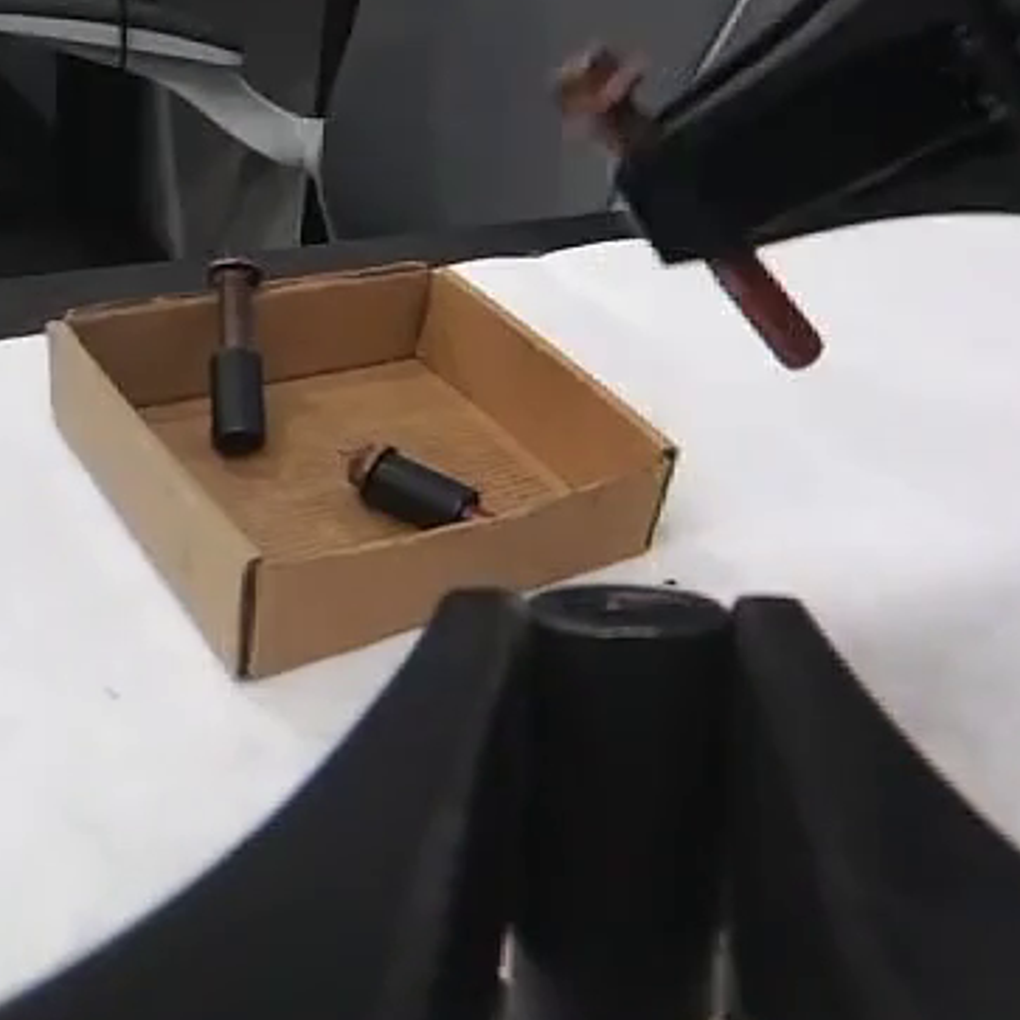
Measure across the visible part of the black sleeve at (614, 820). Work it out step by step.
Physical size ≈ 1.5 cm
Endpoints: (521, 816), (725, 826)
Apparent size = sqrt((725 - 521)^2 + (826 - 816)^2) = 204 px
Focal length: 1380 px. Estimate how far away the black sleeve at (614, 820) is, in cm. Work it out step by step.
Depth = focal length * physical size / apparent size = 1380 * 1.5 / 204 = 10.1 cm
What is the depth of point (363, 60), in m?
1.24
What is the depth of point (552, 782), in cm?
10.2
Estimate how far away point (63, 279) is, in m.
0.58
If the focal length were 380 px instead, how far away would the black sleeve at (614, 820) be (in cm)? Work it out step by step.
Depth = focal length * physical size / apparent size = 380 * 1.5 / 204 = 2.8 cm
